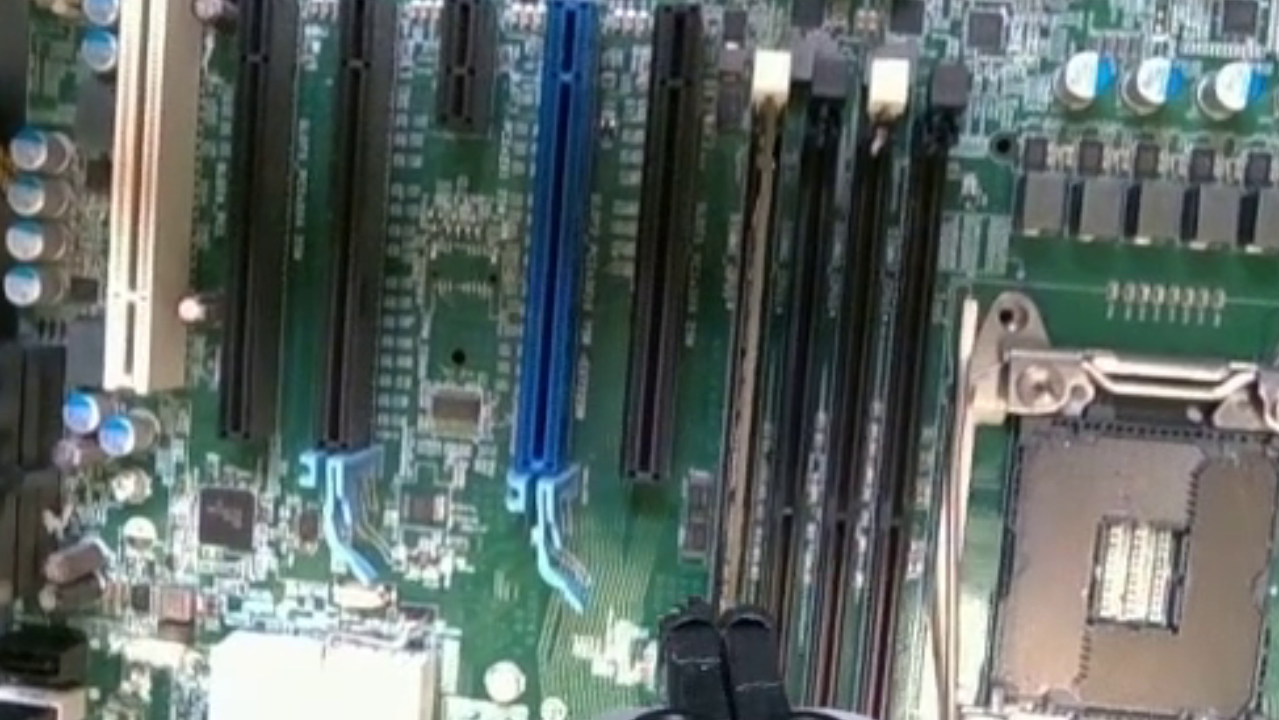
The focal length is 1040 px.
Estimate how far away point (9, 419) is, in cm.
19.9
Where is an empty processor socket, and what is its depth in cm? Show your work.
Position in the image: (1146, 553)
Endpoints: (1009, 561), (1257, 587)
Span in the image = sqrt((1257 - 1009)**2 + (587 - 561)**2) = 249 px
Actual span ~ 4.7 cm
Depth = focal length * actual span / span in the image = 1040 * 4.7 / 249 = 19.6 cm
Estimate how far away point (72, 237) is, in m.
0.213
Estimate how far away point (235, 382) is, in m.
0.204
